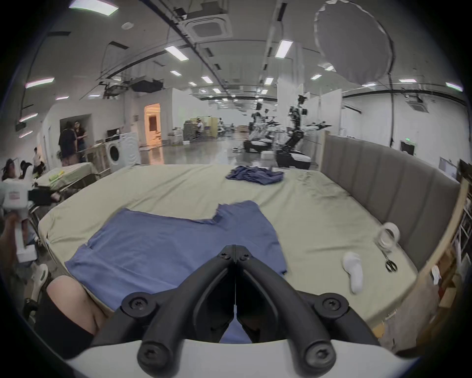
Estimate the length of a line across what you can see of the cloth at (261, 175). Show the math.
Real size ≈ 35.0 cm
Opposite edges: (230, 171), (282, 179)
Apparent size = √((282 − 230)² + (179 − 171)²) = 53 px
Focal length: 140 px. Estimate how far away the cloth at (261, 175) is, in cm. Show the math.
Depth = focal length × real size ÷ apparent size = 140 × 35.0 ÷ 53 = 92.5 cm
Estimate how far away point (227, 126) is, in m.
7.096
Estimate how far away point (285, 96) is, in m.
4.979
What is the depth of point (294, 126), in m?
2.498
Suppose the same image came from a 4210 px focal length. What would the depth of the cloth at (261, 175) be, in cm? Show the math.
Depth = focal length × real size ÷ apparent size = 4210 × 35.0 ÷ 53 = 2780.2 cm
